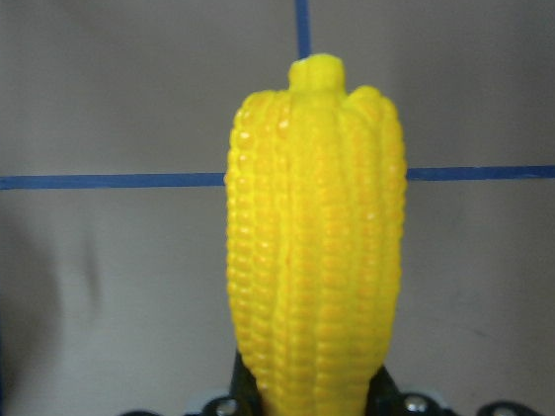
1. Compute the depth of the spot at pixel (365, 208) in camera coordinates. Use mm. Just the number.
113
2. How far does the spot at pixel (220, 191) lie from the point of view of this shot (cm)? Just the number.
34.5
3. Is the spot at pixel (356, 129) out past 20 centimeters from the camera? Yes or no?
no
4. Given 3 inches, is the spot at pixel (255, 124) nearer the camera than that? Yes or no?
no
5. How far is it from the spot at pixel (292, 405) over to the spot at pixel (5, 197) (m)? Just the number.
0.306
